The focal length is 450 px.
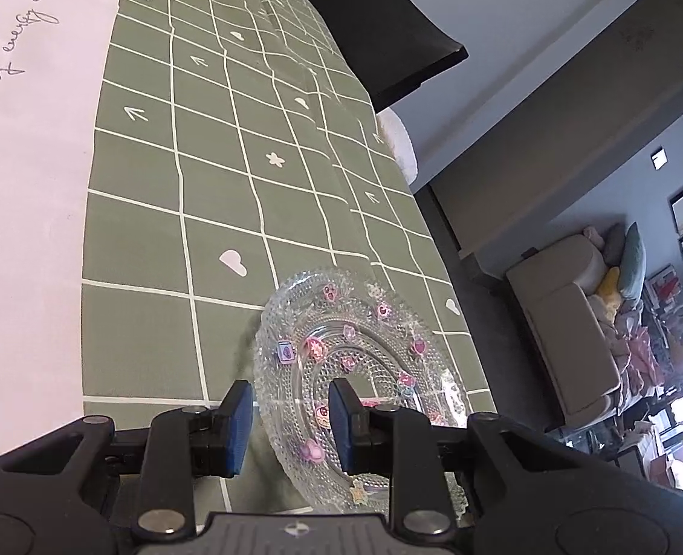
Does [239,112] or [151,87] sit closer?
[151,87]

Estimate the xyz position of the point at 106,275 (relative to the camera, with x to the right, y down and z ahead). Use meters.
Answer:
(-0.093, -0.001, 0.162)

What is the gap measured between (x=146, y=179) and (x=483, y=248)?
239.1 centimetres

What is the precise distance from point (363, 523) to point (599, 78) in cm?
267.3

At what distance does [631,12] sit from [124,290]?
2.965 metres

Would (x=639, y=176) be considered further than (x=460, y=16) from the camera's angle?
Yes

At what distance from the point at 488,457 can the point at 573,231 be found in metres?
2.659

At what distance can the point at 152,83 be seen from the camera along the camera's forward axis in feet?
0.830

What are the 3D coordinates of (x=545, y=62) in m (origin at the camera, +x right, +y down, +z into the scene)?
(0.662, -0.674, 1.213)

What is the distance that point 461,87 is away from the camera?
1252mm

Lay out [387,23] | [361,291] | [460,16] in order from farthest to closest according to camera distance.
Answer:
[460,16] → [387,23] → [361,291]

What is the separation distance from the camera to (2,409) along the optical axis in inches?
4.20

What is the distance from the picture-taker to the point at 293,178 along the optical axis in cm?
29.7

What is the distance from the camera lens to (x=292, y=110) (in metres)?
0.358

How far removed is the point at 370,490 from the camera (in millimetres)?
184

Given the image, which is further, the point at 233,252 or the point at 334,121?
the point at 334,121

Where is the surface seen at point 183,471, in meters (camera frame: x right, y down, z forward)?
(-0.028, 0.035, 0.072)

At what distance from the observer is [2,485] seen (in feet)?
0.173

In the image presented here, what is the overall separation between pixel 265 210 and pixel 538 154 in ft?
7.770

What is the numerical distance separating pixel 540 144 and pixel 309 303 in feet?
7.932

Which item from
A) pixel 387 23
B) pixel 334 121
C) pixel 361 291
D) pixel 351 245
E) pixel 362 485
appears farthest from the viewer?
pixel 387 23

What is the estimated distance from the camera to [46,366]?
0.413 feet

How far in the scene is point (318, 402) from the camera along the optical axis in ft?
0.650
